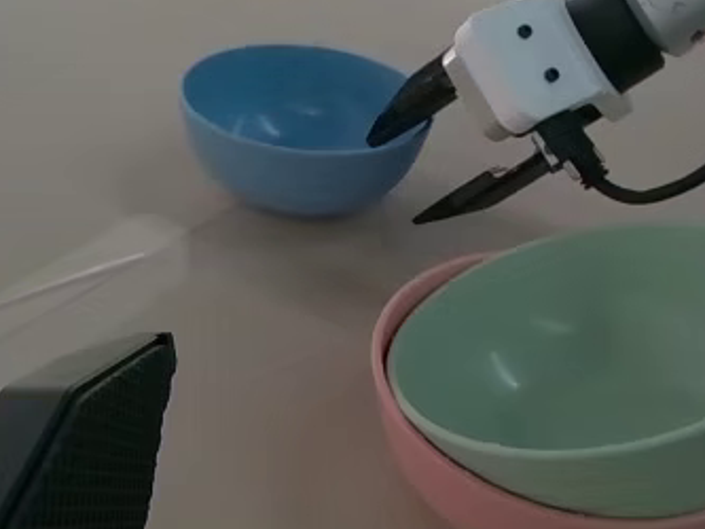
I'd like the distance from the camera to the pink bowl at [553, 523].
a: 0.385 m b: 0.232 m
b
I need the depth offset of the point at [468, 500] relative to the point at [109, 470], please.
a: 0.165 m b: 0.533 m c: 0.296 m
a
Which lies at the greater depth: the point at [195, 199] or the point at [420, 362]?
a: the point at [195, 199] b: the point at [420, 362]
a
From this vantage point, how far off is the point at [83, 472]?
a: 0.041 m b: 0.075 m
b
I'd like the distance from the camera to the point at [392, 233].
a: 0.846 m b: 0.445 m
b
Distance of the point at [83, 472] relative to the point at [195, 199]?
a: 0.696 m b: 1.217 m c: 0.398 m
c
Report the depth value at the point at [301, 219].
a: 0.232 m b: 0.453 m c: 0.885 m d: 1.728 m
b
